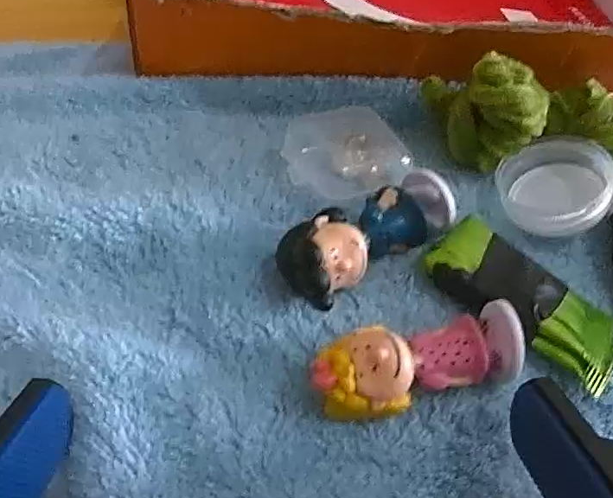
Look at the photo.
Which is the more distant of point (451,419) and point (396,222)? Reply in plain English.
Point (396,222) is further away.
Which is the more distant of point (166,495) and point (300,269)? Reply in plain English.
Point (300,269) is further away.
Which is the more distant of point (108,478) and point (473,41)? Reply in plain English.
Point (473,41) is further away.
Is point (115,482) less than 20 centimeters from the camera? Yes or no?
yes
